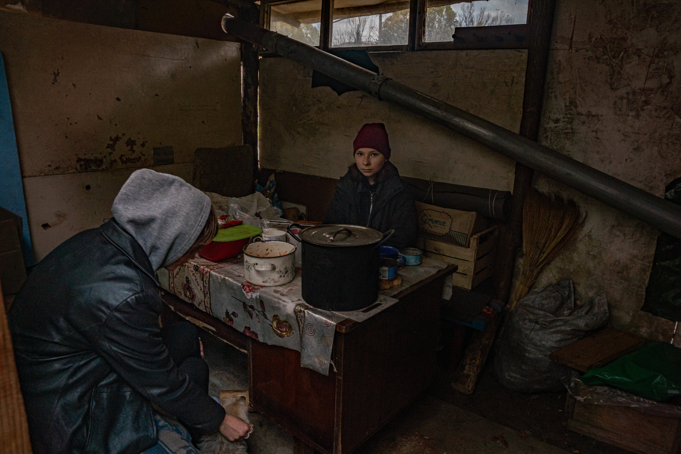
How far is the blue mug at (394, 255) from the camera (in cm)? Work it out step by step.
Opposite edges: (379, 247), (406, 265)
Actual span ~ 18.4 cm
Span in pixels = sqrt((406 - 379)**2 + (265 - 247)**2) = 32 px
Focal length ~ 430 px
Distance from the camera = focal length * actual span / span in pixels = 430 * 18.4 / 32 = 247.2 cm
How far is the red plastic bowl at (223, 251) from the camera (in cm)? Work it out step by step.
Opposite edges: (198, 252), (242, 248)
Actual span ~ 26.7 cm
Span in pixels = sqrt((242 - 198)**2 + (252 - 248)**2) = 44 px
Distance from the camera = focal length * actual span / span in pixels = 430 * 26.7 / 44 = 260.9 cm
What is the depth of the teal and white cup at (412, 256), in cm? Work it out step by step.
Opposite edges: (399, 252), (422, 252)
Actual span ~ 14.3 cm
Span in pixels = 422 - 399 = 23 px
Distance from the camera = focal length * actual span / span in pixels = 430 * 14.3 / 23 = 267.3 cm
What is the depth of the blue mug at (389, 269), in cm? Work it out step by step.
Opposite edges: (387, 258), (387, 280)
Actual span ~ 11.5 cm
Span in pixels = 280 - 258 = 22 px
Distance from the camera = focal length * actual span / span in pixels = 430 * 11.5 / 22 = 224.8 cm
